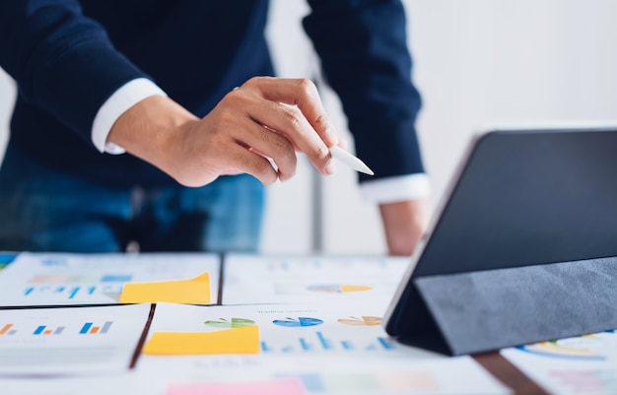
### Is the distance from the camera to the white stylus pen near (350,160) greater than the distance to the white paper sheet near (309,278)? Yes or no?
No.

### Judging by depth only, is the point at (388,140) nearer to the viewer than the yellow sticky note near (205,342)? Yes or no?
No.

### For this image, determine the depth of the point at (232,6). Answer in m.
~1.096 m.

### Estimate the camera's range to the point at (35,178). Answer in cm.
~109.6 cm.

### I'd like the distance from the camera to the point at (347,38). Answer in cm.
~110.2 cm.

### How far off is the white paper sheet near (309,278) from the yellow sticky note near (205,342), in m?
~0.251 m.

